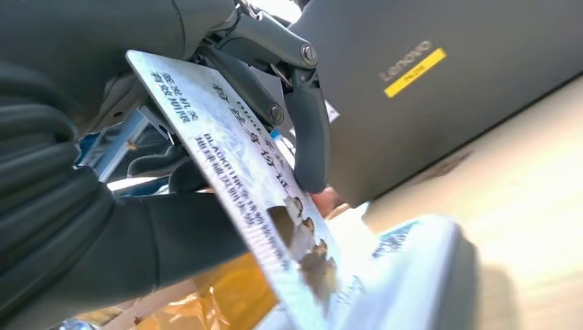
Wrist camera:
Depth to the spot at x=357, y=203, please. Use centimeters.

The camera is 41.3 cm from the spot at x=357, y=203.

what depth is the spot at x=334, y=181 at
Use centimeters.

Depth: 40.9 cm.

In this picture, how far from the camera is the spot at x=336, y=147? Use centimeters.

39.0 cm.

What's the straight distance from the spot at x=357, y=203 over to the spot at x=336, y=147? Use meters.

It's about 0.086 m.

